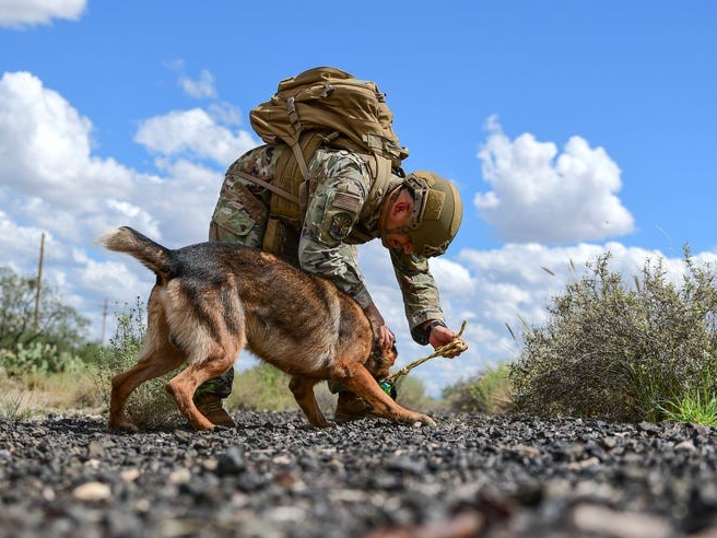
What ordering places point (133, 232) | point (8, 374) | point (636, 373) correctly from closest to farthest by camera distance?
1. point (133, 232)
2. point (636, 373)
3. point (8, 374)

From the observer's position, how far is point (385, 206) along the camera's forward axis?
7219 mm

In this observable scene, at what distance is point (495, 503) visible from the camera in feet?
7.77

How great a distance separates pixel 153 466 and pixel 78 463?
53 centimetres

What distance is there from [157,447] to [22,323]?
1440 centimetres

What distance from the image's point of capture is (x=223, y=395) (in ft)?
24.0

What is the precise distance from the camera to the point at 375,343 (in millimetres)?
7177

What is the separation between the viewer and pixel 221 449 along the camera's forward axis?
488cm

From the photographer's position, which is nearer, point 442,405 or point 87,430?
point 87,430

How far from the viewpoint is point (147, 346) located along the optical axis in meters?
6.56

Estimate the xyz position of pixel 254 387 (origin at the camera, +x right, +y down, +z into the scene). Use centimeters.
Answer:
(-183, 208, 1358)

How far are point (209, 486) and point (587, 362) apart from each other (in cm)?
526

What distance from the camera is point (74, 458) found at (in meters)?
4.48

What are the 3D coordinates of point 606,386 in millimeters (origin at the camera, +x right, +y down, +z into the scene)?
(2436, 1156, 7609)

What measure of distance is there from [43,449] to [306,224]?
2874 mm

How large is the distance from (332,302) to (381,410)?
1.04 m

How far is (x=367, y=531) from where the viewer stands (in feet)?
7.74

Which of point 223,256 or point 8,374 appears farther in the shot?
point 8,374

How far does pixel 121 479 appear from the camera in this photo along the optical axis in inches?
142

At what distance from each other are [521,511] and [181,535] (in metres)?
1.10

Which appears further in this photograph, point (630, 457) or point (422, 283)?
point (422, 283)

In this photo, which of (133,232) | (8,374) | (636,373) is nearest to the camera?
(133,232)

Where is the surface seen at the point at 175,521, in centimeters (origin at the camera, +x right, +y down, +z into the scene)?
(-62, 85, 263)
